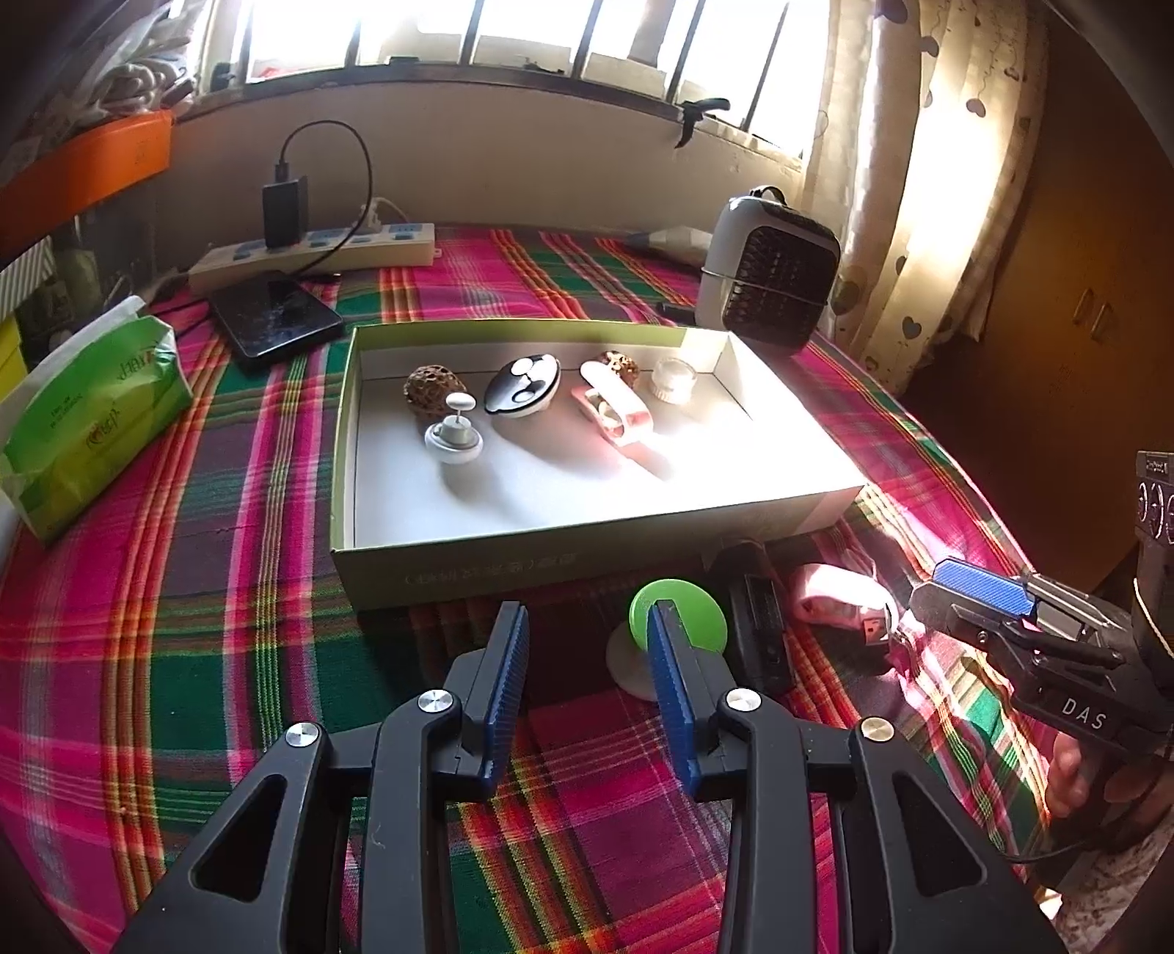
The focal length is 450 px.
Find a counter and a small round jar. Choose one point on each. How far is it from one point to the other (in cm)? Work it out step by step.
Counter: pixel (221, 588), depth ≈ 13.1 cm
Small round jar: pixel (673, 376), depth ≈ 26.2 cm
Difference in the image plane ≈ 22.3 cm
Depth difference = 26.2 − 13.1 = 13.1 cm
Distance = √(difference in the image plane² + depth difference²) = √(22.3² + 13.1²) = 25.9 cm
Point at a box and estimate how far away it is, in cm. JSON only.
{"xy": [558, 566], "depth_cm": 15.9}
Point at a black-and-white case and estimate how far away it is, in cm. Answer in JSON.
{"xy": [523, 384], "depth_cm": 22.3}
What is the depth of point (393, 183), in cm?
40.8
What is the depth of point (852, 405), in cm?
35.6
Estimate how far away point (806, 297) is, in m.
0.323
